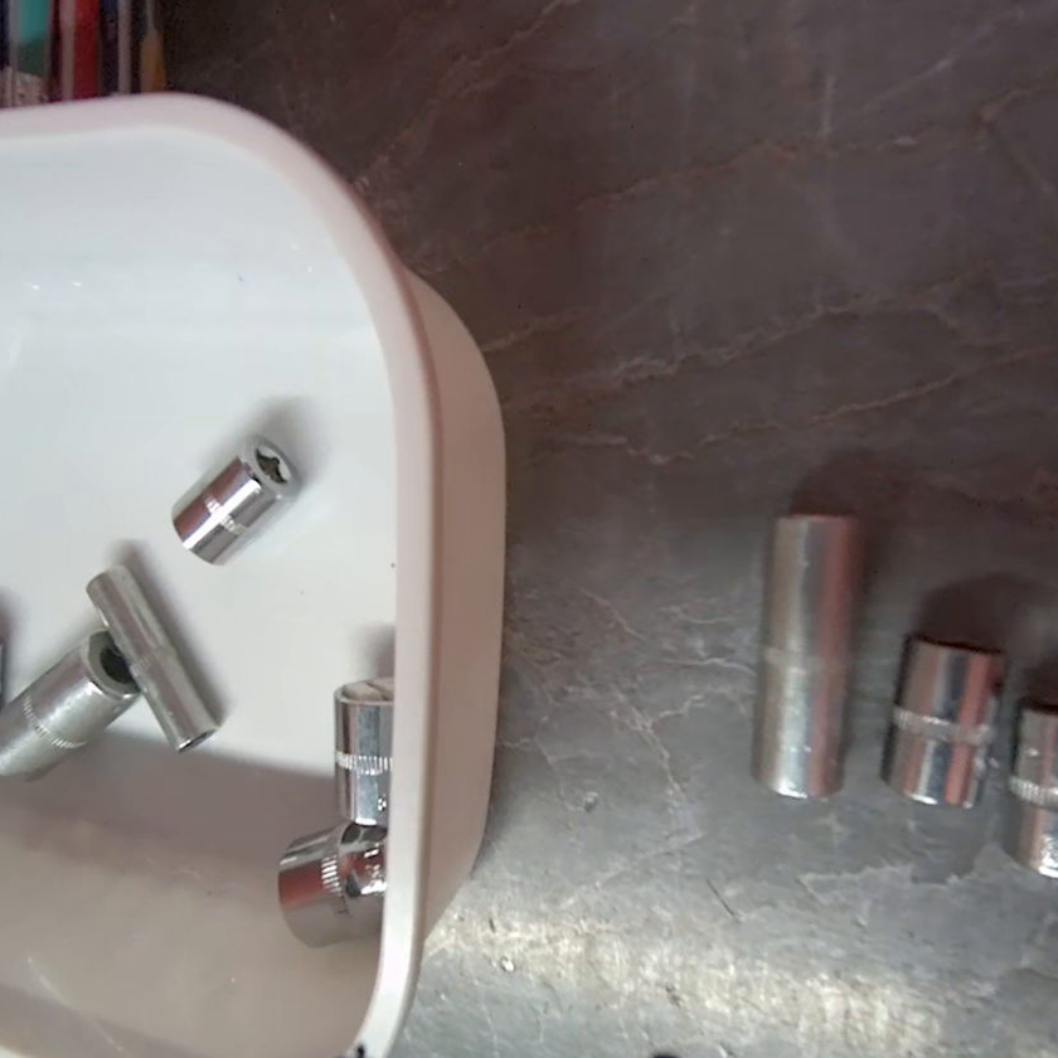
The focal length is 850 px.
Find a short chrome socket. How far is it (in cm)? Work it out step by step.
Location: (947, 704)
Edge pixels: (928, 804), (958, 647)
Apparent size = sqrt((958 - 928)^2 + (804 - 647)^2) = 160 px
Actual size: about 2.6 cm
Distance from the camera = focal length * actual size / apparent size = 850 * 2.6 / 160 = 13.8 cm
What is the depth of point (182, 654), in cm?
22.1
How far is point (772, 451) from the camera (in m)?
0.162
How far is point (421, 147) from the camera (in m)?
0.180
